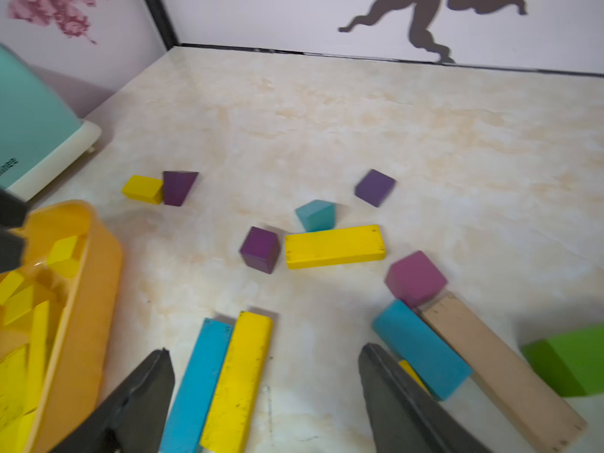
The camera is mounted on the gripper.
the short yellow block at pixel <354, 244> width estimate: 3.2 cm
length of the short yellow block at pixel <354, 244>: 9.1 cm
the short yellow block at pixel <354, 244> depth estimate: 23.8 cm
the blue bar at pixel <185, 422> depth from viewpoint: 18.8 cm
